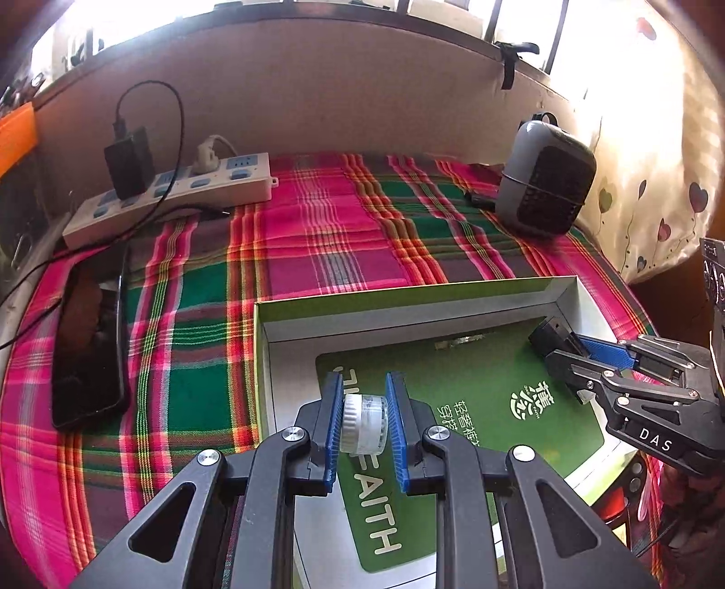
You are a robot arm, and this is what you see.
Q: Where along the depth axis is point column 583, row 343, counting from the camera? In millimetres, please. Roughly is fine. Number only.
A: 151
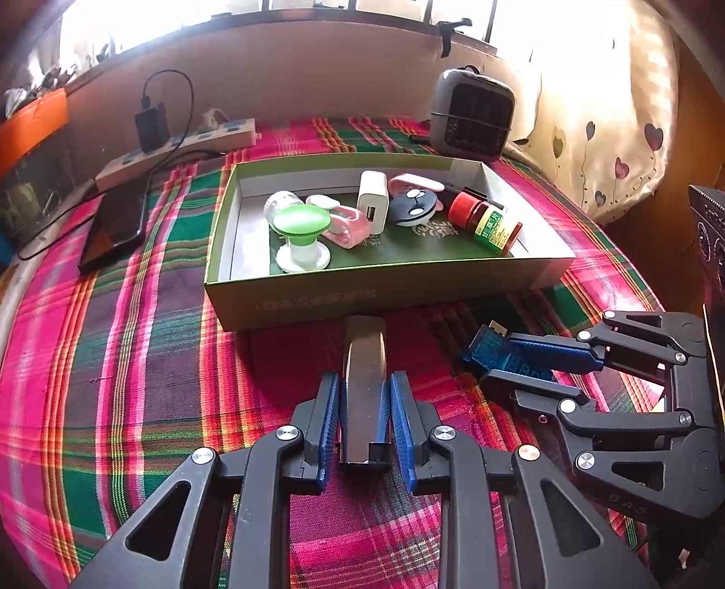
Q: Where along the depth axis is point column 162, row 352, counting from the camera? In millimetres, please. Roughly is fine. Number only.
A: 125
